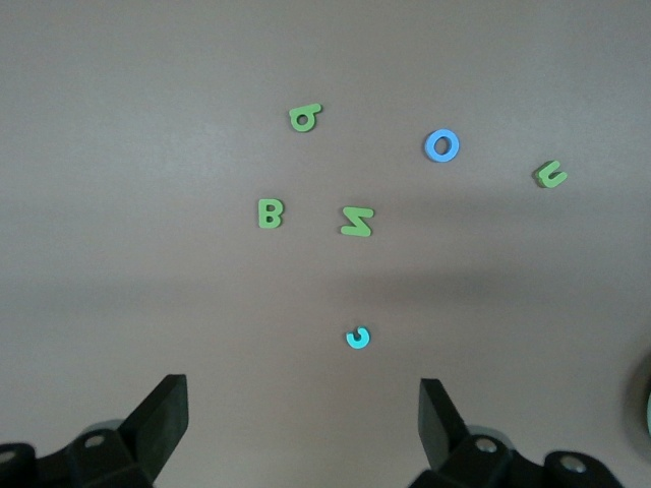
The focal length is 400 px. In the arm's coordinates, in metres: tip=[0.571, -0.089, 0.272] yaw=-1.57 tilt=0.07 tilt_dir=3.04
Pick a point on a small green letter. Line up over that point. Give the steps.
Small green letter: at (270, 207)
Where the gripper would land: (321, 267)
Offset right in the image ≈ -0.053 m
Offset up in the image ≈ 0.066 m
Image right, in the arm's axes = (cos(yaw), sin(yaw)) = (cos(-1.57), sin(-1.57)) = (0.001, -1.000)
Image up, in the arm's axes = (-sin(yaw), cos(yaw)) = (1.000, 0.001)
Move = offset right × image right + offset up × image up = -0.053 × (0.001, -1.000) + 0.066 × (1.000, 0.001) = (0.066, 0.053) m
Target = tip + move = (0.571, -0.089) + (0.066, 0.053) = (0.637, -0.036) m
Length of the move = √(0.066² + 0.053²) = 0.085 m
Lined up before the move (within 0.02 m)? 0.085 ≥ 0.02, so no
